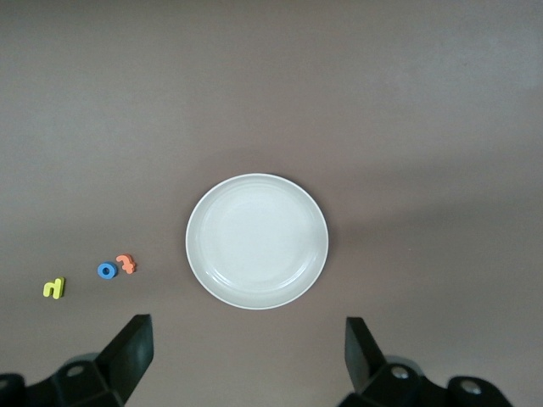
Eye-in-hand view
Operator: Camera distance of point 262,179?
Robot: 44.6 centimetres or so.
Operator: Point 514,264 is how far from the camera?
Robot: Roughly 49.2 centimetres from the viewpoint.
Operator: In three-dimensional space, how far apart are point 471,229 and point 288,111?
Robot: Looks like 31.9 centimetres.
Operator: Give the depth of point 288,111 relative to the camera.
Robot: Roughly 44.5 centimetres.
